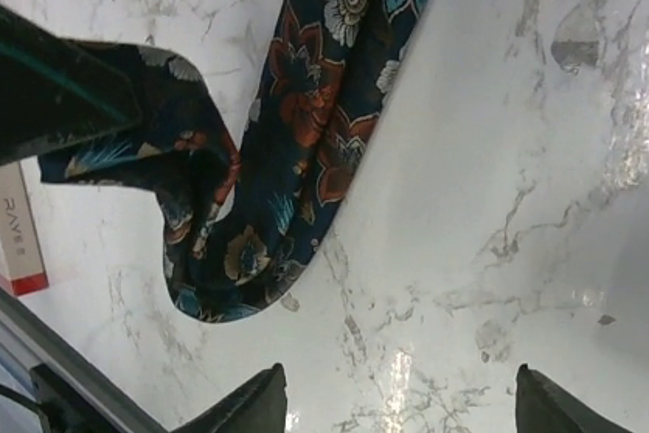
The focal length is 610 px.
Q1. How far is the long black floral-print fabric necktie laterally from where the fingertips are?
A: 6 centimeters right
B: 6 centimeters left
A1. B

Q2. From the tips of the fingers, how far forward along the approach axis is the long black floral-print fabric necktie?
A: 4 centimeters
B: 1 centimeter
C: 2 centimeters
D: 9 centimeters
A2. D

